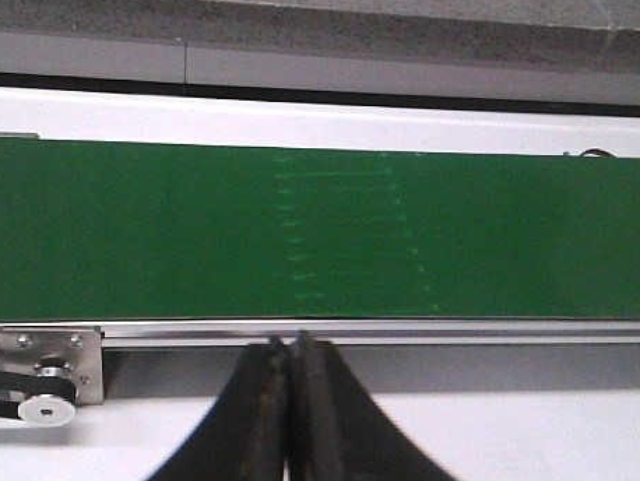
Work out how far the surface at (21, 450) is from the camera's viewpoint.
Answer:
359 millimeters
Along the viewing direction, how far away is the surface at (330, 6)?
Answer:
567 millimeters
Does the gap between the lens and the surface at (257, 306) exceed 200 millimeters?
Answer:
Yes
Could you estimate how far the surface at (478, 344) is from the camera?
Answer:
397 millimeters
